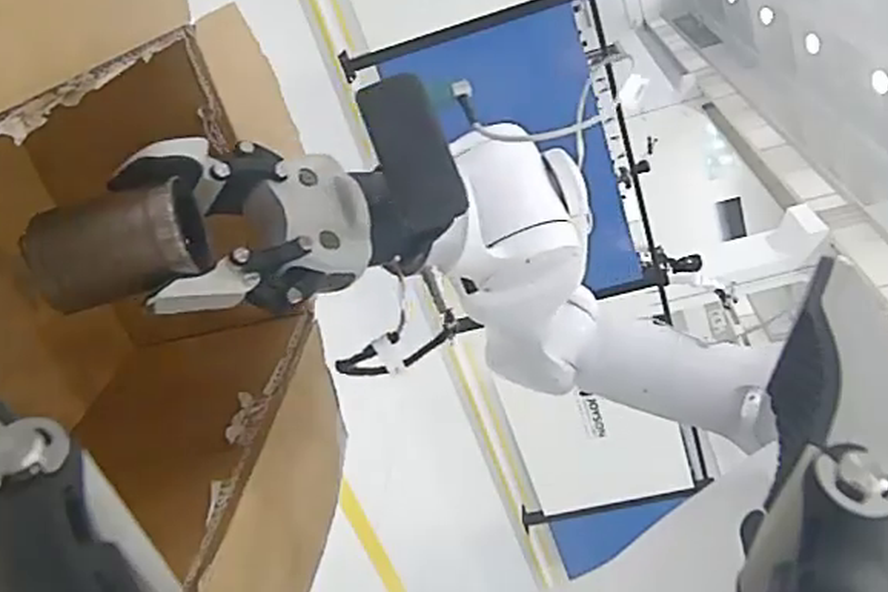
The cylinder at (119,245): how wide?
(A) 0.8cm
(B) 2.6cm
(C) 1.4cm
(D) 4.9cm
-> (D) 4.9cm
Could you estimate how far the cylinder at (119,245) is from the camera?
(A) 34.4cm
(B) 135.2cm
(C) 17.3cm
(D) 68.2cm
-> (A) 34.4cm
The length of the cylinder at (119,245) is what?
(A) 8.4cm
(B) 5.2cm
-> (A) 8.4cm
